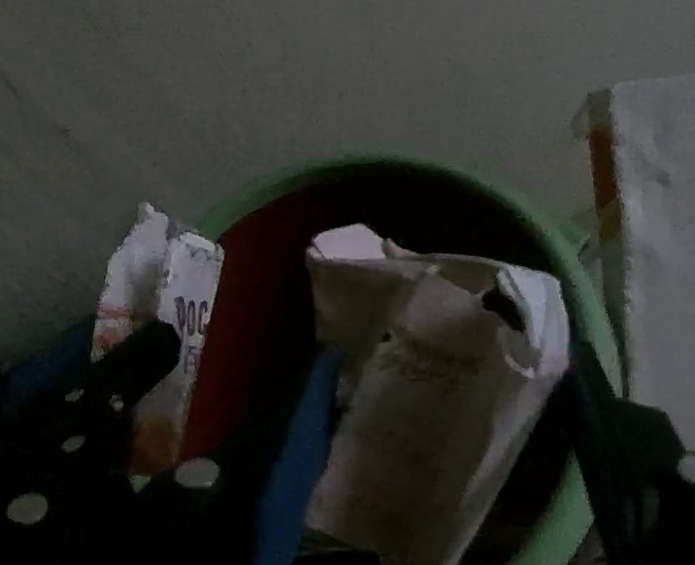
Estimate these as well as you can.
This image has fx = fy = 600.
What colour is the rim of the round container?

Light green

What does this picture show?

A dim view of a crumpled, whitish paper package between dark gripper fingers over a round container, with another white and orange packet on the left.

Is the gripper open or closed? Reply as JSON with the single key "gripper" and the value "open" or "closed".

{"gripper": "open"}

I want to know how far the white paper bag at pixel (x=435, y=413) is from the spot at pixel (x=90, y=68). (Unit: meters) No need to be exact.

0.33 metres

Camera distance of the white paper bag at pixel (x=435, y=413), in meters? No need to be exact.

0.12 metres

